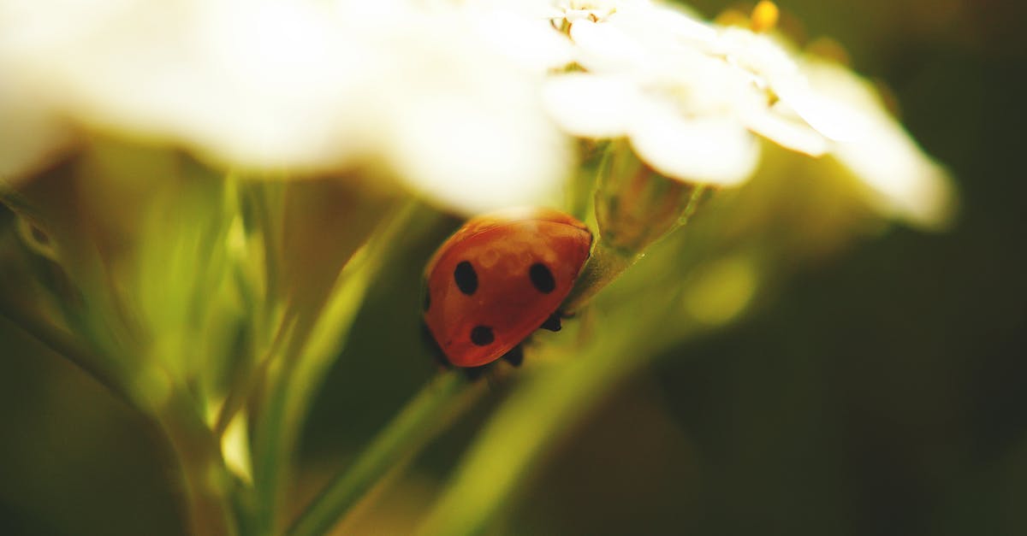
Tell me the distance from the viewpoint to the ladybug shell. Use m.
0.041 m
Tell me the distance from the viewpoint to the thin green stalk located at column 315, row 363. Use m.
0.044 m
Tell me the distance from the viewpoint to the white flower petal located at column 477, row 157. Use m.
0.047 m
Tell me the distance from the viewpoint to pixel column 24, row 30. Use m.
0.042 m
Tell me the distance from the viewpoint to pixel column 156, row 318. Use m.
0.045 m
